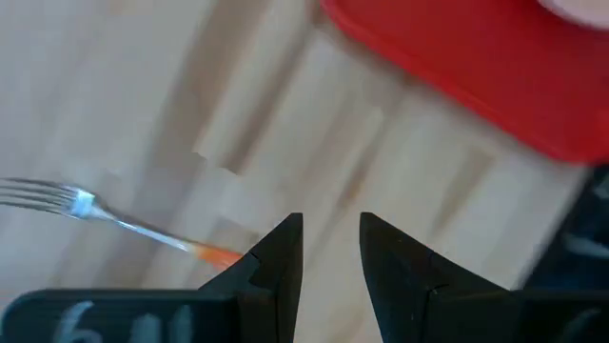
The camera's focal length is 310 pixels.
the fork approach depth from the gripper tips ... 5.4 in
the fork offset left or right of the fingertips ... left by 8.4 in
